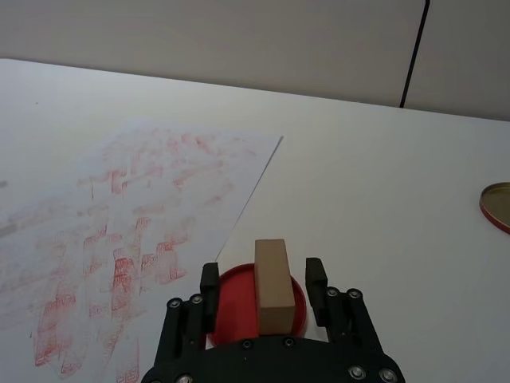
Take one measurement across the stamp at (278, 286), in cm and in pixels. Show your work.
True size: about 1.8 cm
Edge pixels: (256, 288), (292, 285)
Size in the image = sqrt((292 - 256)^2 + (288 - 285)^2) = 36 px
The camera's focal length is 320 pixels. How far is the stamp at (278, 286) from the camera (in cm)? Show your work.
Distance = focal length * true size / size in the image = 320 * 1.8 / 36 = 16.0 cm
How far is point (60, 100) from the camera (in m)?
0.47
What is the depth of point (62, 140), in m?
0.38
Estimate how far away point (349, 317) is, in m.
0.14
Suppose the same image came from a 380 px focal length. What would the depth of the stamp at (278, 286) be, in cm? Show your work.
Distance = focal length * true size / size in the image = 380 * 1.8 / 36 = 19.0 cm
